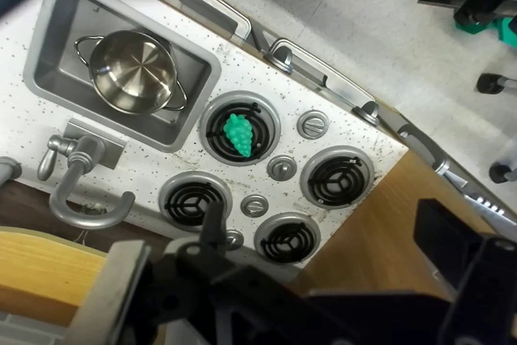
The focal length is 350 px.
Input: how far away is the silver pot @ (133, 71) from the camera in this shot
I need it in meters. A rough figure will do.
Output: The silver pot @ (133, 71) sits about 0.56 m away.
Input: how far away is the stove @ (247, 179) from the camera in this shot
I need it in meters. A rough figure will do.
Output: The stove @ (247, 179) sits about 0.62 m away.
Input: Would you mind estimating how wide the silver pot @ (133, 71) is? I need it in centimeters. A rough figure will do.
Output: That'd be about 13 cm.
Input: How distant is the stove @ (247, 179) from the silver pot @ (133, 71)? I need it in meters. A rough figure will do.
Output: approx 0.26 m
